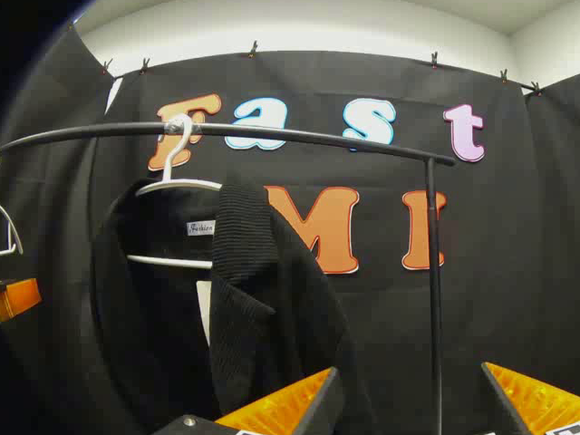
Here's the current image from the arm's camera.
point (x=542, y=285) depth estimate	89.8 cm.
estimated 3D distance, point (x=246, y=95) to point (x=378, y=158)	61.1 cm.
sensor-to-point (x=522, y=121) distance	101.2 cm.
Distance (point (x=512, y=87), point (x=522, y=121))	24.6 cm.
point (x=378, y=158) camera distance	100.2 cm.
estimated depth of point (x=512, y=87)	103.5 cm.
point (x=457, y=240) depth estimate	96.0 cm.
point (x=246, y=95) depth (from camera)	108.2 cm.
